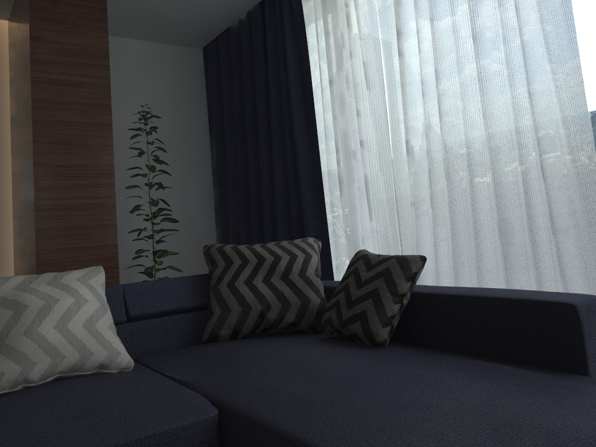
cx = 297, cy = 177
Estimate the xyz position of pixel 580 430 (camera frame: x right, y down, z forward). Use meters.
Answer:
(0.60, 0.53, 1.09)

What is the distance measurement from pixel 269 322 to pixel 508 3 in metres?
1.82

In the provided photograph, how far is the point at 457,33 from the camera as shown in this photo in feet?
8.50

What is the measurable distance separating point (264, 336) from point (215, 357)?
15.8 inches

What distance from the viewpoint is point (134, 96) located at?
4421mm

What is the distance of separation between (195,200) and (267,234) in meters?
1.03

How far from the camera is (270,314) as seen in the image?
2.26m

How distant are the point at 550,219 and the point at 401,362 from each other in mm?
1004

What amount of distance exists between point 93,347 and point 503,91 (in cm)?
207

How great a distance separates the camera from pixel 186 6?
3.93 meters

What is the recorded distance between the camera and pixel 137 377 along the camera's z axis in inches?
70.2

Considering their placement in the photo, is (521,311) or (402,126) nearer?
(521,311)

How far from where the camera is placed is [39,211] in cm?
294

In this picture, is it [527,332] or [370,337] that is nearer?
[527,332]

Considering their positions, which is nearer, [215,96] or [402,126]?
[402,126]

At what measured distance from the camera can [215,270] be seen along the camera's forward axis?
2407 millimetres

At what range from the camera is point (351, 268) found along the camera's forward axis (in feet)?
7.23

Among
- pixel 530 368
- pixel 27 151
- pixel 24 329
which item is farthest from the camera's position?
pixel 27 151

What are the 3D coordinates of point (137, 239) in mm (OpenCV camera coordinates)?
(-1202, 464, 3852)

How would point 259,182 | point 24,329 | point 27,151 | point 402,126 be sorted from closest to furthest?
point 24,329
point 402,126
point 27,151
point 259,182

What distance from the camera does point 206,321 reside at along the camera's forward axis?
2.37m

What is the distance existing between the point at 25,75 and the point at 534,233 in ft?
9.82

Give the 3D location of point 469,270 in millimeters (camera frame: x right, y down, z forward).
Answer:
(857, 463, 2570)
